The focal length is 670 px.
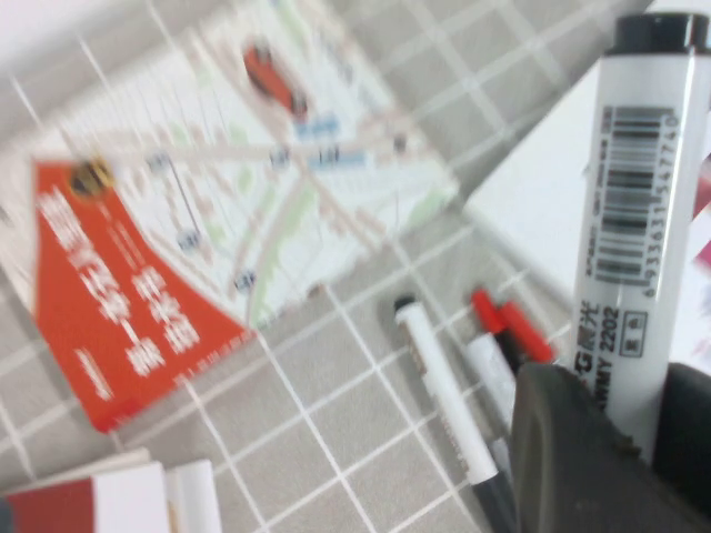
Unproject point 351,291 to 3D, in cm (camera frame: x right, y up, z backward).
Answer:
(0.2, -0.9, -39.3)

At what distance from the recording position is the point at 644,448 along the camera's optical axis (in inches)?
4.14

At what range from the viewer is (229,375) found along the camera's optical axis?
383 mm

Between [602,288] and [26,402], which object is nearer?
[602,288]

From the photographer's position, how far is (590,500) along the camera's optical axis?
69 millimetres

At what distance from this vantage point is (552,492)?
72 mm

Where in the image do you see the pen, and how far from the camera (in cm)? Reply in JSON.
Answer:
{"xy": [643, 212], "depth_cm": 9.7}

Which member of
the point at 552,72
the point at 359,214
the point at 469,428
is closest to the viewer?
the point at 469,428

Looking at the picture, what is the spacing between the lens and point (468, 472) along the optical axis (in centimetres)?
35.9

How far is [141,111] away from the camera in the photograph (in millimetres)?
406

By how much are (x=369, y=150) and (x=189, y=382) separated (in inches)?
6.70

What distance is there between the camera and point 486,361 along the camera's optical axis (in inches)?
14.67

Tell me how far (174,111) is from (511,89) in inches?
8.15

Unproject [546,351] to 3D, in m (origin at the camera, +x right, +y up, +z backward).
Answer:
(0.109, -0.042, -0.374)

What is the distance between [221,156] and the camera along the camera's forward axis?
0.398m

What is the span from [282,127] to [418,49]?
10.4 centimetres
